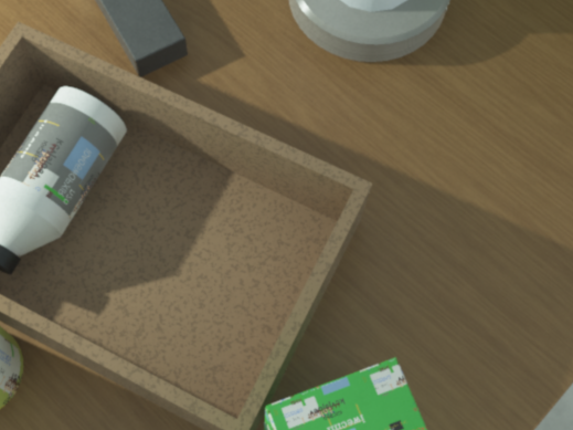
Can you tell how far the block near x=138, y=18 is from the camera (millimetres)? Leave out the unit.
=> 702
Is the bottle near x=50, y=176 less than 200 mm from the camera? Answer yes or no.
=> no
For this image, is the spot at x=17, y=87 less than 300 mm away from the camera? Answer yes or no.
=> no
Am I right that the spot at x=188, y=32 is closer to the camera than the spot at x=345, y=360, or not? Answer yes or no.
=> no
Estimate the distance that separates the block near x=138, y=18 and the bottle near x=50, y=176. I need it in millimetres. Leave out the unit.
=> 172
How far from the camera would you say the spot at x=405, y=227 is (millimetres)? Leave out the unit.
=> 673
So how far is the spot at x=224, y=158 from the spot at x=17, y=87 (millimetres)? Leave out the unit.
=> 177
